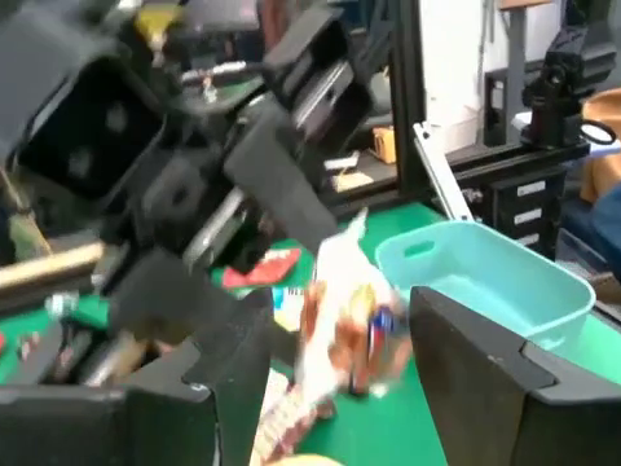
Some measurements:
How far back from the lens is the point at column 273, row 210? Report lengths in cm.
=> 14.2
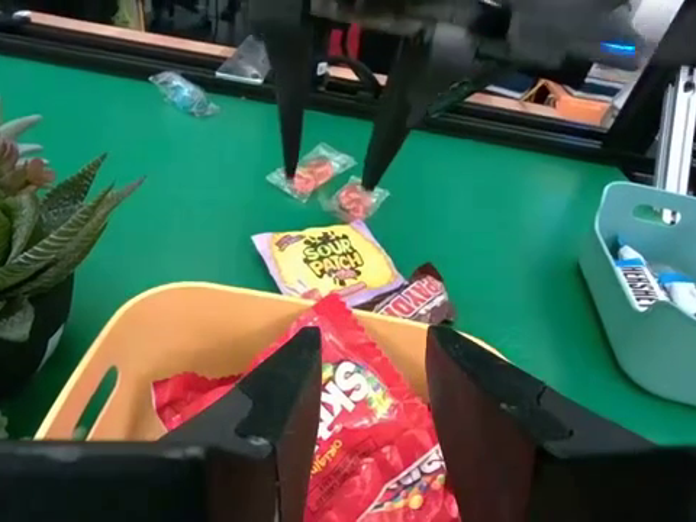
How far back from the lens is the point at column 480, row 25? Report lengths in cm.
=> 22.2
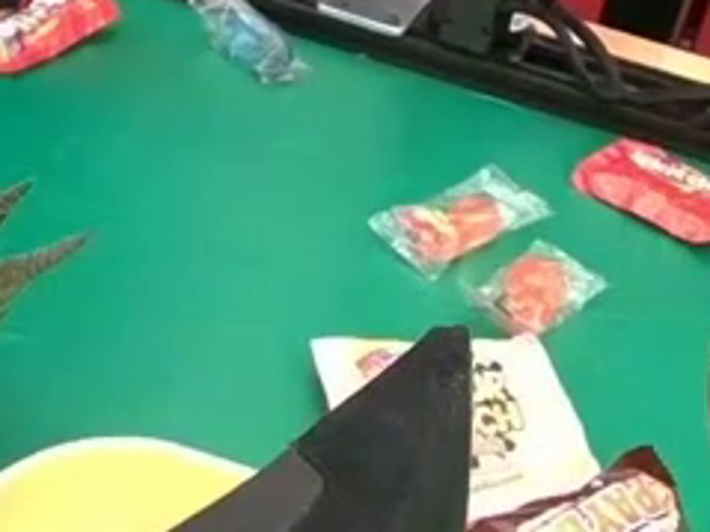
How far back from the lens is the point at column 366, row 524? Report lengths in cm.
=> 6.4
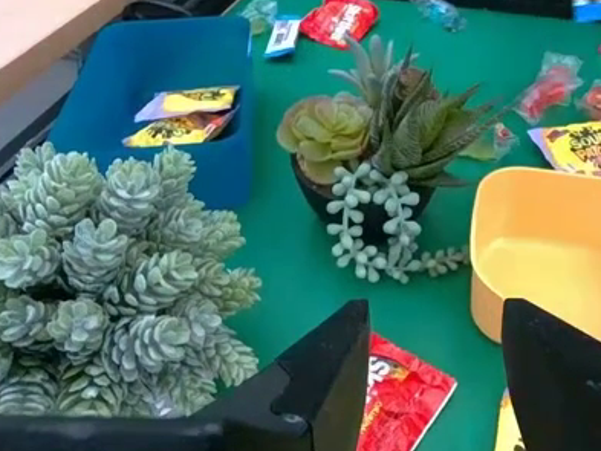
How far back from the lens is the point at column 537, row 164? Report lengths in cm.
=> 38.0
